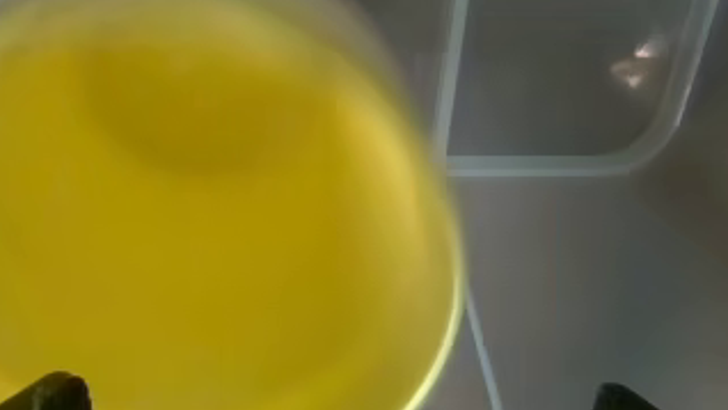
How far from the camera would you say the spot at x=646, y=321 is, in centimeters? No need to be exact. 29
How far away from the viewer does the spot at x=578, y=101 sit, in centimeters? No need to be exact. 23
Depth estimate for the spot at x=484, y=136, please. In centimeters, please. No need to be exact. 23
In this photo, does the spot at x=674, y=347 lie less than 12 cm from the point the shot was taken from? No.
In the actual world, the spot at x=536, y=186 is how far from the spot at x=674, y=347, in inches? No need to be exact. 4
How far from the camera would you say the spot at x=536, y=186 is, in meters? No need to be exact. 0.25
